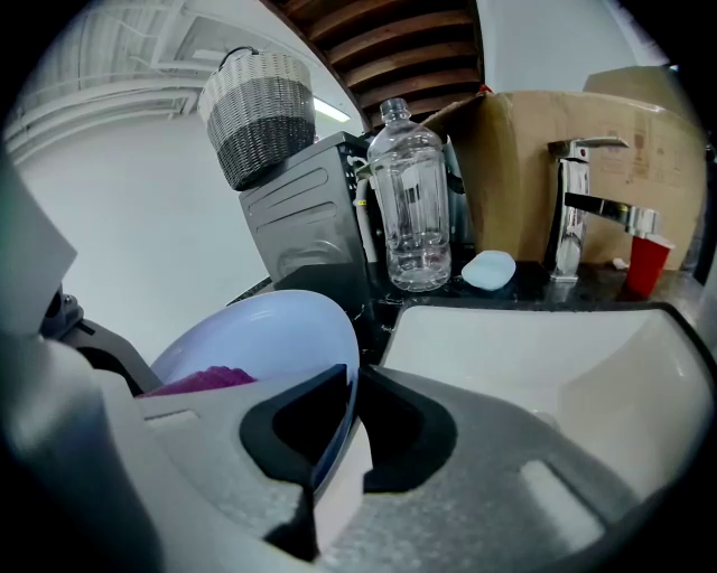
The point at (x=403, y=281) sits 21.8cm from the camera.
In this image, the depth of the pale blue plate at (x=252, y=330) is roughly 19.7cm.
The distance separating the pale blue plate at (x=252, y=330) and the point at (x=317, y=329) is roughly 10.1cm.
